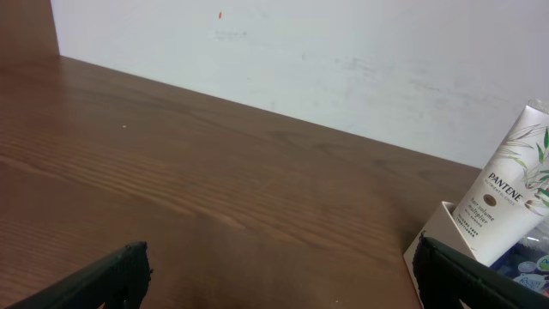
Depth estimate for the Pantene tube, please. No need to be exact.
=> 228mm.
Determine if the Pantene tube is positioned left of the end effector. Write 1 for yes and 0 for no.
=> 0
